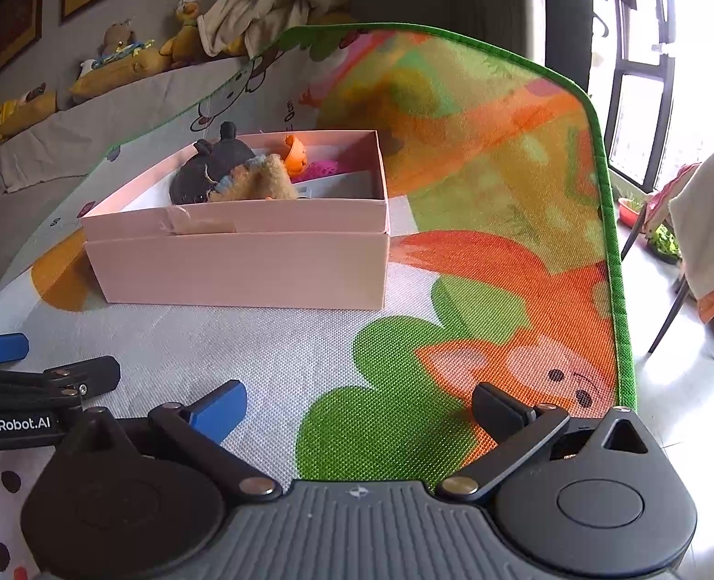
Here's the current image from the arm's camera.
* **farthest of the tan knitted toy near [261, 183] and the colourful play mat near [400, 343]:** The tan knitted toy.
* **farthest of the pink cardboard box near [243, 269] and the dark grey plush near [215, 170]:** The dark grey plush.
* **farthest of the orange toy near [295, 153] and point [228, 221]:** The orange toy near [295, 153].
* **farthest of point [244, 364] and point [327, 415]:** Point [244, 364].
